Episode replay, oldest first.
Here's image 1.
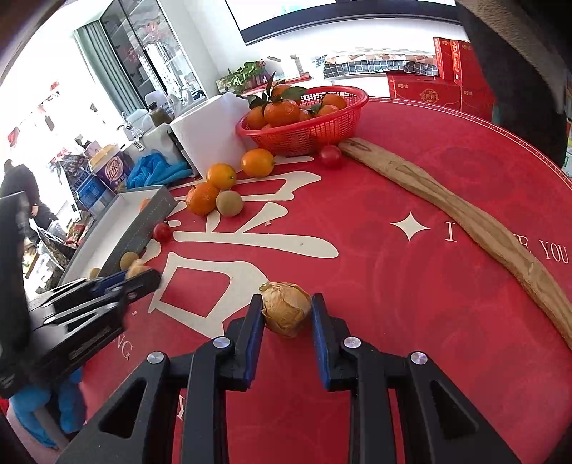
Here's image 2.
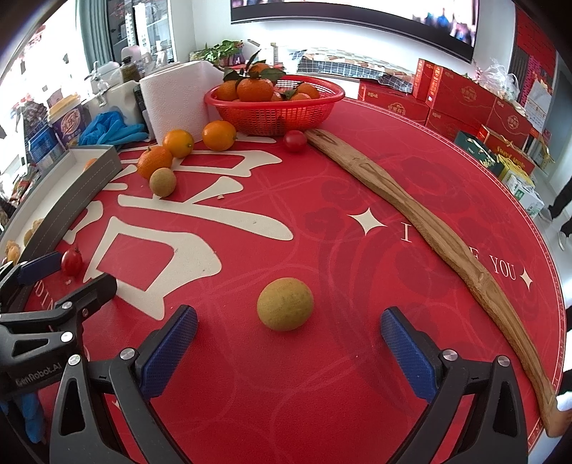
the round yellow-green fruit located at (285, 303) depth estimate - 0.097m
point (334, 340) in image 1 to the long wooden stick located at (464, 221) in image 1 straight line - 0.127m
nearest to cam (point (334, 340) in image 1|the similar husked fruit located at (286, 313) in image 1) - point (334, 340) in image 1
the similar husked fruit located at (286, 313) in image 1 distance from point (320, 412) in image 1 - 0.058m
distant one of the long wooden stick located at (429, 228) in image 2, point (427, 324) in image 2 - the long wooden stick located at (429, 228) in image 2
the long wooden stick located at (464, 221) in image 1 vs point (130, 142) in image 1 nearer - the long wooden stick located at (464, 221) in image 1
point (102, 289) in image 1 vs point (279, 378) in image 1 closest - point (279, 378) in image 1
